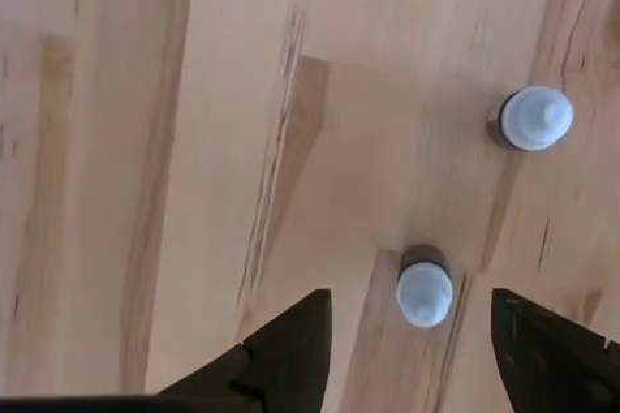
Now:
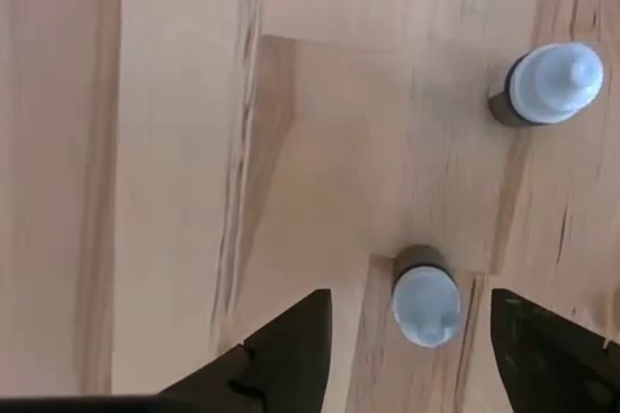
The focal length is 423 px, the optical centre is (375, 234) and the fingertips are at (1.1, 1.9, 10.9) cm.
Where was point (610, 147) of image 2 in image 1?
[590, 172]
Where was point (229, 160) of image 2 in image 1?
[265, 158]
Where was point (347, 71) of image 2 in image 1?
[370, 89]
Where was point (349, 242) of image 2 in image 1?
[361, 237]
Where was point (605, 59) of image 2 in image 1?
[587, 97]
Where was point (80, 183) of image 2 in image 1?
[139, 170]
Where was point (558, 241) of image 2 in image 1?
[539, 249]
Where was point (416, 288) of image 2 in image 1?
[416, 280]
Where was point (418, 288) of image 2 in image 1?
[418, 280]
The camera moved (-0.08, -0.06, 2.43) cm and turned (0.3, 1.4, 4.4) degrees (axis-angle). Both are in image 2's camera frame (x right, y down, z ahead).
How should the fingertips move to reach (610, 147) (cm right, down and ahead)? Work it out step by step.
Match in image 1: (590, 172)
Lens distortion: small
Corrected for the turn = (590, 172) rotated by (-0.3, -1.4, -4.4) degrees = (572, 159)
Shift in x = 572 - 610 = -38 px
Pixels from centre = 572 - 375 = 197 px
Depth = (focal length * move right - pixels from centre * move ahead) / shift = (423 * (-0.08) - 197 * 2.43) / (-38) = (-33.84 - 478.71) / (-38) = -512.55 / (-38) = 13.5 cm
Right of the camera = (x - centre x) * depth / focal length = (610 - 375) * 13.5 / 423 = 7.5 cm
Down from the camera = (y - centre y) * depth / focal length = (147 - 234) * 13.5 / 423 = -2.8 cm
From the fingertips = (right, down, depth) - fingertips = (7.5, -2.8, 13.5) - (1.1, 1.9, 10.9) = (6.4, -4.7, 2.6) cm
Would the fingertips close on that exact spot? no
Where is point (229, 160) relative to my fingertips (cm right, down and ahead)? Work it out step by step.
Match in image 1: (265, 158)
Lens distortion: small
Corrected for the turn = (265, 158) rotated by (-0.3, -1.4, -4.4) degrees = (249, 169)
Shift in x = 249 - 229 = 20 px
Pixels from centre = 249 - 375 = -126 px
Depth = (focal length * move right - pixels from centre * move ahead) / shift = (423 * (-0.08) - (-126) * 2.43) / 20 = (-33.84 - (-306.18)) / 20 = 272.34 / 20 = 13.6 cm
Right of the camera = (x - centre x) * depth / focal length = (229 - 375) * 13.6 / 423 = -4.7 cm
Down from the camera = (y - centre y) * depth / focal length = (160 - 234) * 13.6 / 423 = -2.4 cm
From the fingertips = (right, down, depth) - fingertips = (-4.7, -2.4, 13.6) - (1.1, 1.9, 10.9) = (-5.8, -4.3, 2.7) cm
Would the fingertips close on that exact spot? no
